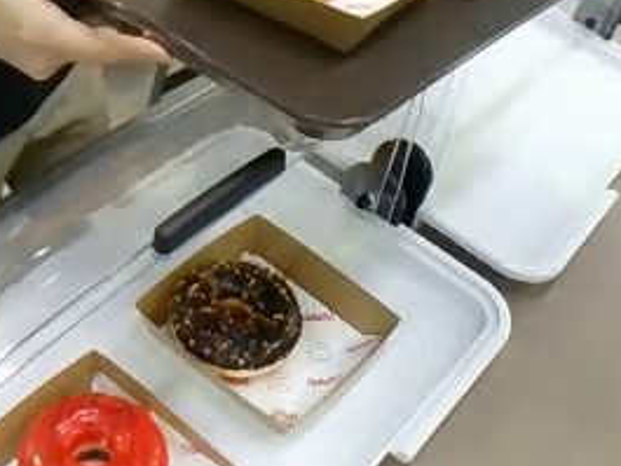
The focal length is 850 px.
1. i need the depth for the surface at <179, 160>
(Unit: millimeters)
446 mm.
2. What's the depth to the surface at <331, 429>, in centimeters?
56.0 cm.
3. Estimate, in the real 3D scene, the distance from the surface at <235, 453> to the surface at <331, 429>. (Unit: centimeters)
6.9 cm.
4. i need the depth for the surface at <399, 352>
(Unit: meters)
0.618 m.
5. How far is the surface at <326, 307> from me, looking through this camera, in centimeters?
63.2 cm.
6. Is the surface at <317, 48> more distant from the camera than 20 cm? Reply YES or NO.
YES.
